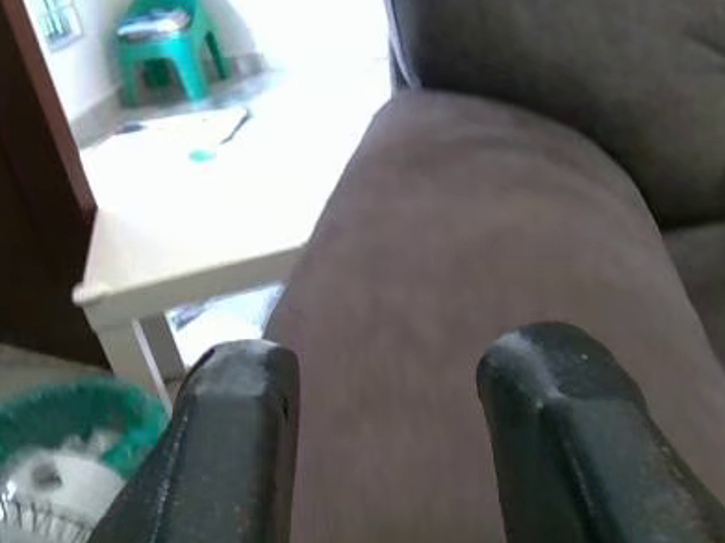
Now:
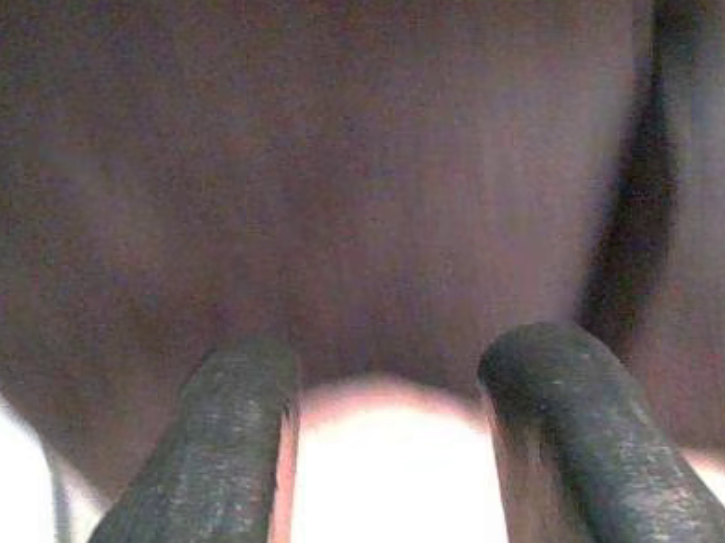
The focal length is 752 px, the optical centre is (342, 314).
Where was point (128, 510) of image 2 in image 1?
on the gripper
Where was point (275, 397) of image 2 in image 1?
on the gripper
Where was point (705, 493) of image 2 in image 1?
on the gripper
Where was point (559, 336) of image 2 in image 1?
on the gripper
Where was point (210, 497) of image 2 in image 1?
on the gripper
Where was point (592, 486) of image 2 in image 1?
on the gripper
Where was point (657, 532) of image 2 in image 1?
on the gripper
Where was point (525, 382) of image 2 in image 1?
on the gripper
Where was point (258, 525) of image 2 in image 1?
on the gripper
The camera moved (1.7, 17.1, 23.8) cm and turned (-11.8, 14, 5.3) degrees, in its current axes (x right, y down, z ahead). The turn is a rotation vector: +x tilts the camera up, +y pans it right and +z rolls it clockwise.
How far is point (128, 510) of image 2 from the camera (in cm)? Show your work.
Same point in image 1: it moves with the camera, so can't triangulate
Estimated depth ≈ 6.2 cm
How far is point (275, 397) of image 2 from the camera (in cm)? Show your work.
Same point in image 1: it moves with the camera, so can't triangulate
Estimated depth ≈ 7.6 cm
